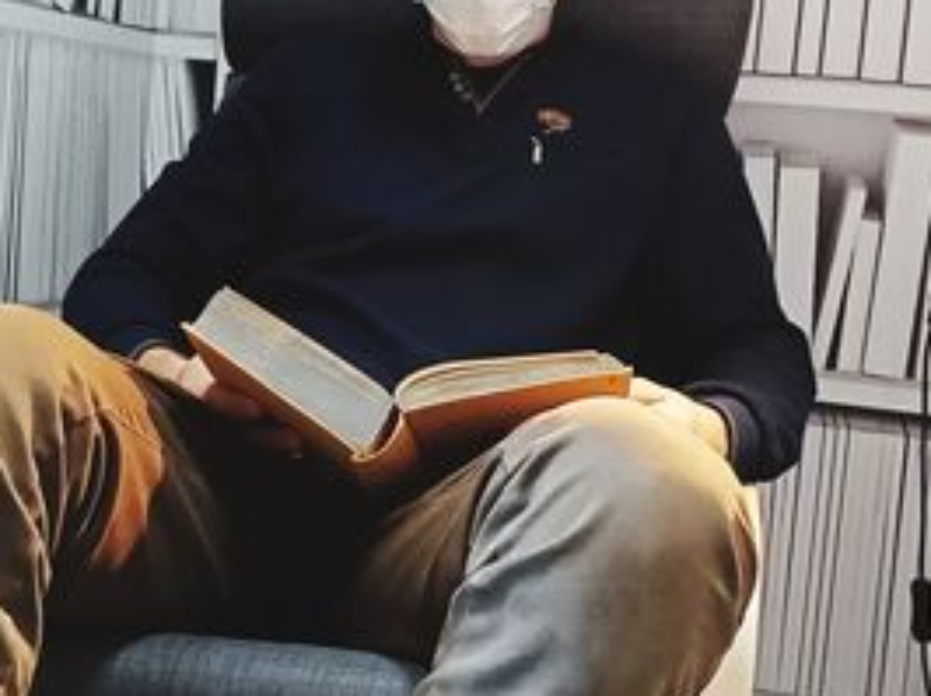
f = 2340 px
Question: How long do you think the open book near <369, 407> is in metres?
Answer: 0.36

